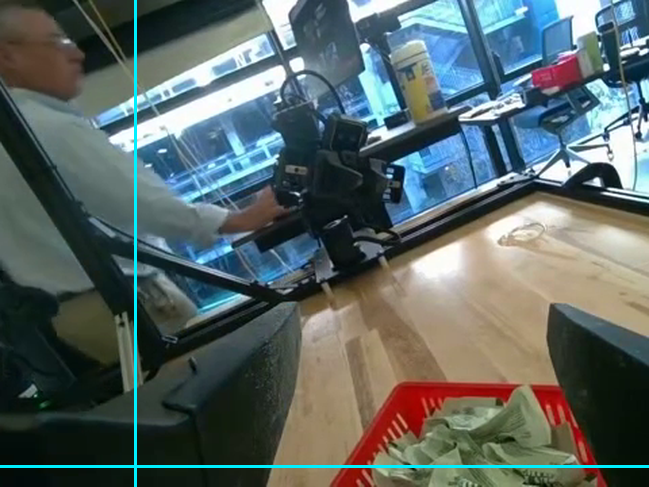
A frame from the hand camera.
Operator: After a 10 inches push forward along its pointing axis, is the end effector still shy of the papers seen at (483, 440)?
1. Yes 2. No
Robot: 2. No
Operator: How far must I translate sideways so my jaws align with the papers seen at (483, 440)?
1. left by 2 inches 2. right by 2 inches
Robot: 2. right by 2 inches
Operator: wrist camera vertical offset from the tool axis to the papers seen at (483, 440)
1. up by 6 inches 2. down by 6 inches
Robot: 2. down by 6 inches
